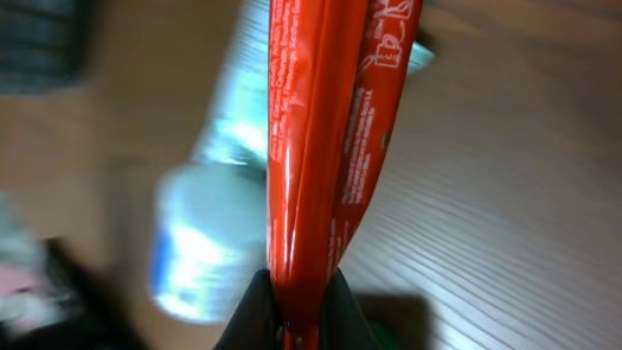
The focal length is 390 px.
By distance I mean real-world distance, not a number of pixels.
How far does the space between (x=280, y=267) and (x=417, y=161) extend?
17.1 centimetres

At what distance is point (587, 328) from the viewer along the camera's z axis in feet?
0.608

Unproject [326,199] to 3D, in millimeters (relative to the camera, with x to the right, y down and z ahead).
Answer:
(3, 5, 74)

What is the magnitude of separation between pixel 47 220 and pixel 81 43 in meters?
0.305

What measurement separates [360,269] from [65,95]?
52.8cm

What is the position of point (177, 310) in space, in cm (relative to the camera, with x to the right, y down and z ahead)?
(-9.0, 9.0, 25.6)

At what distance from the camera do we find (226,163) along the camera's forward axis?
0.308 m

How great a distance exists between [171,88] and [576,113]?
0.341 meters

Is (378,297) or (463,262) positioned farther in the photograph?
(378,297)

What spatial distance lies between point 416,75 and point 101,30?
43.6 centimetres

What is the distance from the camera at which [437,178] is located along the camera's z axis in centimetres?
22.5

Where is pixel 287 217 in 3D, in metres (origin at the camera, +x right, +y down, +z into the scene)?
(-0.005, 0.008, 0.074)

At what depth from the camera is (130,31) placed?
0.432 metres

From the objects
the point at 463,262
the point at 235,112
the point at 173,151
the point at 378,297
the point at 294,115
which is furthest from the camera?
the point at 173,151

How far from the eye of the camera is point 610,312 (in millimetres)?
180

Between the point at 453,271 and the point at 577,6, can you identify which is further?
the point at 453,271

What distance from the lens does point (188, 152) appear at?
37.0 cm

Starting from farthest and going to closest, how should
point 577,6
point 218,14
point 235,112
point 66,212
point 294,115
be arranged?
point 66,212, point 218,14, point 235,112, point 577,6, point 294,115

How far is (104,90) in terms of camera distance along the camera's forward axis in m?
0.474

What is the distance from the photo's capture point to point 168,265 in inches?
9.56

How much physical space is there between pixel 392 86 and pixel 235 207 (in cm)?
19.0

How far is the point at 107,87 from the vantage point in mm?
472

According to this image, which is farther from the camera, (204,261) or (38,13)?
(38,13)
